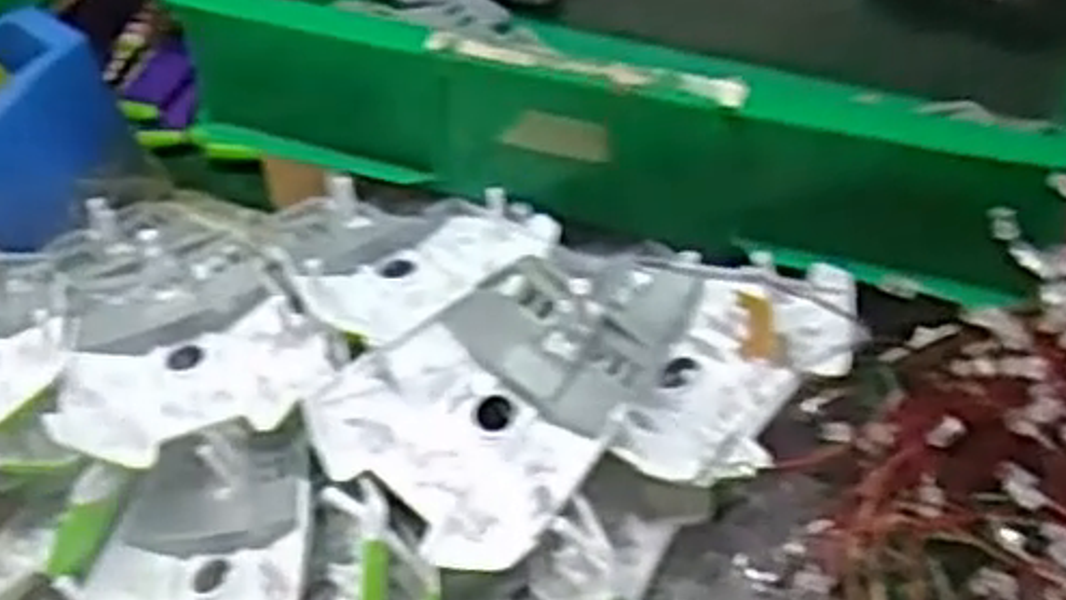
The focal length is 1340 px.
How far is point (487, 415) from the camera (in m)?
0.462
